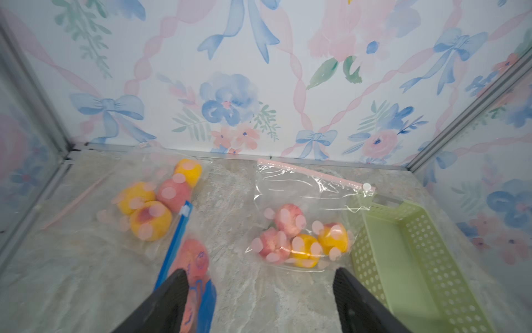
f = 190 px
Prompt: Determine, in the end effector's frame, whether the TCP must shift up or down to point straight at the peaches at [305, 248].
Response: Down

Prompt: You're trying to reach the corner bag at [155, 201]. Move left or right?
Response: Left

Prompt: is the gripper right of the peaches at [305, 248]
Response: No

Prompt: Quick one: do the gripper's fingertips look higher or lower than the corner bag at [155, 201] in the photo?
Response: Lower

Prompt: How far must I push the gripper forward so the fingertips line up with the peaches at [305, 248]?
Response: 18.9 centimeters

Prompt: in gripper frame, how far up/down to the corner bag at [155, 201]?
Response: Down by 12.2 centimeters

